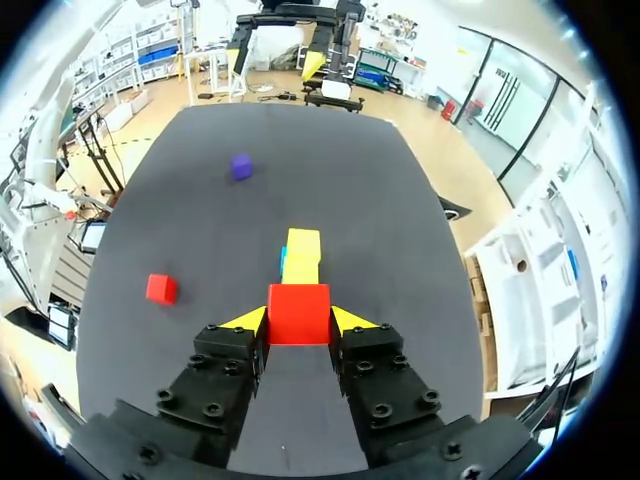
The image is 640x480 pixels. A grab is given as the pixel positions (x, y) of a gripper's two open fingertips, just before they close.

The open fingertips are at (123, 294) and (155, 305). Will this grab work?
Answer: No

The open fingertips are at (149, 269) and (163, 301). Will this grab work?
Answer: No

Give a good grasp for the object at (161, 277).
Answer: [[141, 302], [190, 279]]

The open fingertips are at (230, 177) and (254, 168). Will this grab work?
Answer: Yes

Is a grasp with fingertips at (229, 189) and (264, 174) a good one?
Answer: No

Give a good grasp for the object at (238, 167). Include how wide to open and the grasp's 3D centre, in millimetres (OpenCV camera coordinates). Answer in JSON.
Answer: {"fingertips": [[227, 171], [256, 167]], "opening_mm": 54, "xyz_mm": [-117, -114, 357]}

